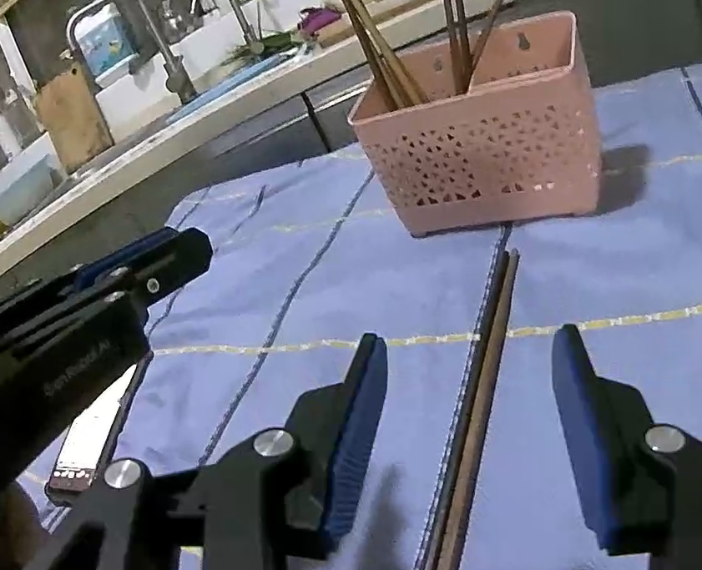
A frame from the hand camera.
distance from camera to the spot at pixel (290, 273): 439 millimetres.
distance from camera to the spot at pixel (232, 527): 69 millimetres.
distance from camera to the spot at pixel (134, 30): 1228 millimetres.
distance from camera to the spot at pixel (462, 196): 354 millimetres.
